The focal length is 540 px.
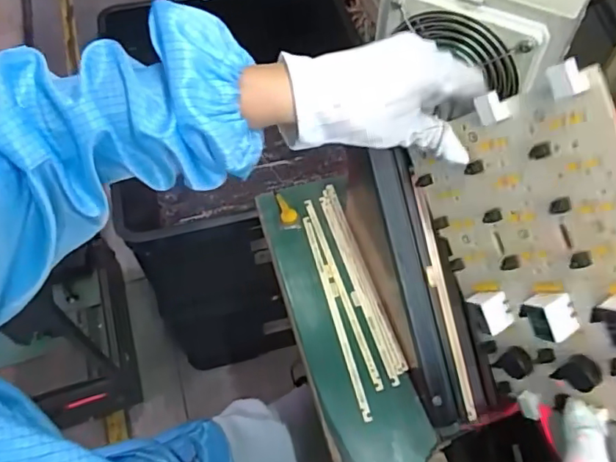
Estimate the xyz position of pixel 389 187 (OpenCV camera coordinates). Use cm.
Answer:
(6.6, -3.5, 44.1)

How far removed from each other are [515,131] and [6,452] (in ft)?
1.045

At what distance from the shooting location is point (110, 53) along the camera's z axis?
1.118 ft

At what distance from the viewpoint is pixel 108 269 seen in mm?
1227

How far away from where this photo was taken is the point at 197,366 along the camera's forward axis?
1241 millimetres

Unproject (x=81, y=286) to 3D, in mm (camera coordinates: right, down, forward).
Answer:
(-499, 121, 1204)

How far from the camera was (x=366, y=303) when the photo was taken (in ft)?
1.738

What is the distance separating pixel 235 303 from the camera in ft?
3.456

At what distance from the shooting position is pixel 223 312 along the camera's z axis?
3.519 feet

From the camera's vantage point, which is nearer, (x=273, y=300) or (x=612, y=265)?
(x=612, y=265)

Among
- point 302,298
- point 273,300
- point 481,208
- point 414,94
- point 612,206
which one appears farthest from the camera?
point 273,300

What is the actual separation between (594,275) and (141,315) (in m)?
1.208

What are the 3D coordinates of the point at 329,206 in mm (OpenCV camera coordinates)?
(23, -27, 590)

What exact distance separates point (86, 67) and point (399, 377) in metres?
0.353

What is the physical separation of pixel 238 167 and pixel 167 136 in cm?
5.3

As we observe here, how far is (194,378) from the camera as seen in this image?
128.2 cm

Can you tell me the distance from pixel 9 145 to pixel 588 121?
0.317 meters

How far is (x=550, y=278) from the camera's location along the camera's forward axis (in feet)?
1.147

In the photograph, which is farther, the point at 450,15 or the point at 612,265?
the point at 450,15

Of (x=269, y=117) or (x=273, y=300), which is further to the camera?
(x=273, y=300)

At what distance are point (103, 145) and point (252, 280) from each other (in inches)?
26.43

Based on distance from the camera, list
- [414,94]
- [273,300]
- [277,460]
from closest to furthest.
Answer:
1. [414,94]
2. [277,460]
3. [273,300]

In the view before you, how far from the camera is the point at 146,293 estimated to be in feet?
4.612
